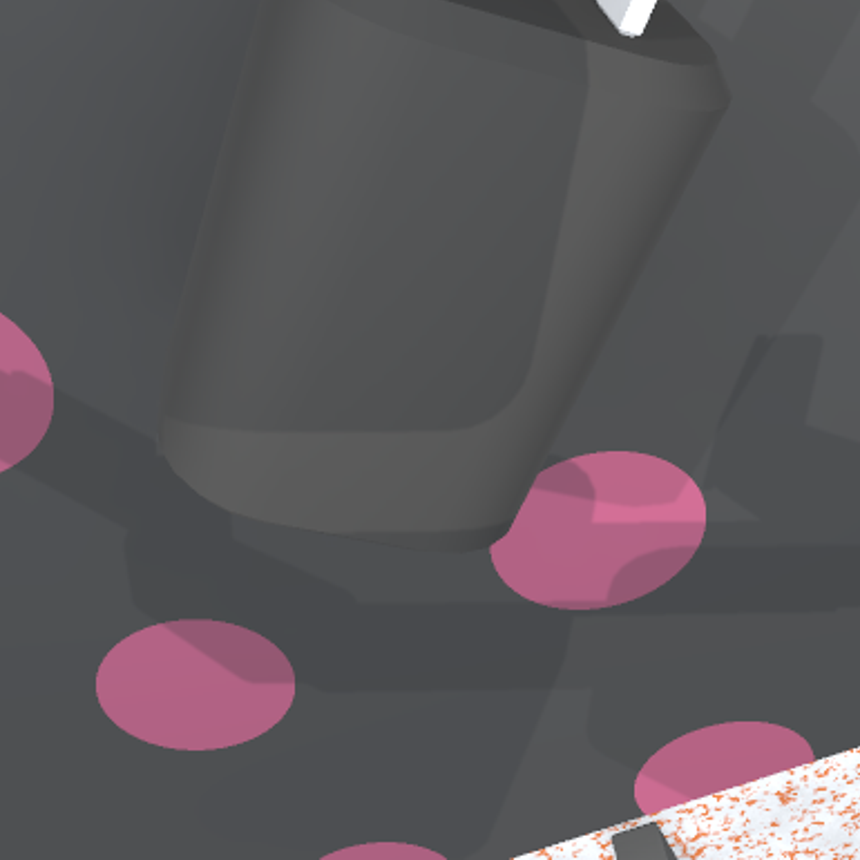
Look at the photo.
Q: Current distance from fingertips to the charger?
A: approx. 2.5cm
Q: Say how the jaws should travel, in their own frame, to arrive at the point at (77, 671).
A: left 2.7cm, then down 5.4cm, then forward 2.4cm
